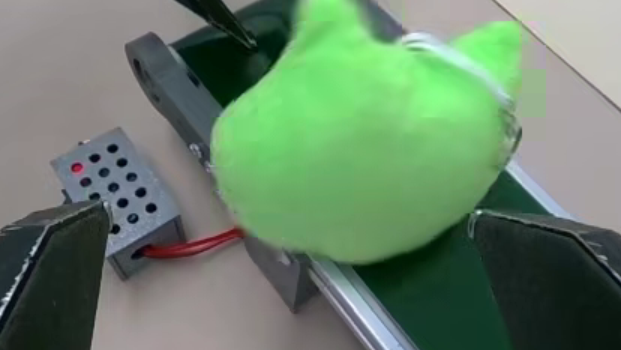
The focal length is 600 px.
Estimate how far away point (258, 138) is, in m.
0.180
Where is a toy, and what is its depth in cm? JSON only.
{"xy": [371, 137], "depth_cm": 17.1}
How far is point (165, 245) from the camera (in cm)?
28.6
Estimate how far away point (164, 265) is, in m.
0.292
